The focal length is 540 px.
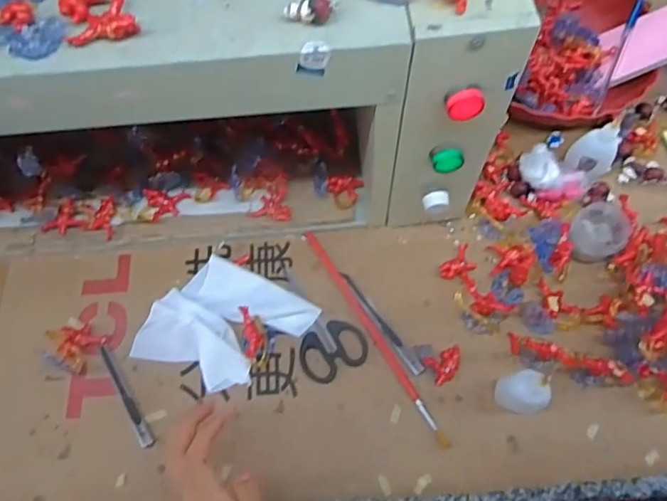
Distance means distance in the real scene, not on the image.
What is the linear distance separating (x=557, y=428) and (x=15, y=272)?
59.6 cm

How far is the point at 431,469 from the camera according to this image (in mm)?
515

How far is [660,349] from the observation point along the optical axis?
20.09 inches

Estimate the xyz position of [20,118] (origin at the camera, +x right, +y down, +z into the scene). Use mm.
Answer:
(-222, -94, 385)

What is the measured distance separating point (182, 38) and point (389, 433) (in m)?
0.39

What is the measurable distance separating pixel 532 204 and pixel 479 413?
244mm

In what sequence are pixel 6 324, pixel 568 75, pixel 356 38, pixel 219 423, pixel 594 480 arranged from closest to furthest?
1. pixel 356 38
2. pixel 219 423
3. pixel 594 480
4. pixel 6 324
5. pixel 568 75

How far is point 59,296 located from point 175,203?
162mm

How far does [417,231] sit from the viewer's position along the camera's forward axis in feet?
2.02

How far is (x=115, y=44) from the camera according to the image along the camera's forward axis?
0.36 meters

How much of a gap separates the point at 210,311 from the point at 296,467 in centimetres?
17.9

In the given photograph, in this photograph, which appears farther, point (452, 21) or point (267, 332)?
point (267, 332)

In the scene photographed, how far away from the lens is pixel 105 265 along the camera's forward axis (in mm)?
608

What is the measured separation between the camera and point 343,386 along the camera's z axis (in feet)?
1.79

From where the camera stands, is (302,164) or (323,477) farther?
(302,164)

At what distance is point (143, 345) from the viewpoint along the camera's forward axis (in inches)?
22.48

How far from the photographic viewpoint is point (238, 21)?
0.37 metres

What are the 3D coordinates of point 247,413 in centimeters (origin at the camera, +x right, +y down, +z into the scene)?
(-8.6, 16.2, 53.9)

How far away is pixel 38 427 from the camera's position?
54.1cm

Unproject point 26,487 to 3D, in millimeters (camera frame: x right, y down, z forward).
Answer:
(-293, 227, 518)

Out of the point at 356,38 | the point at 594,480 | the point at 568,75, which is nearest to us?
the point at 356,38

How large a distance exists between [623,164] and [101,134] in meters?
0.61

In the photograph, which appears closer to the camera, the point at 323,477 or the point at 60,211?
the point at 323,477
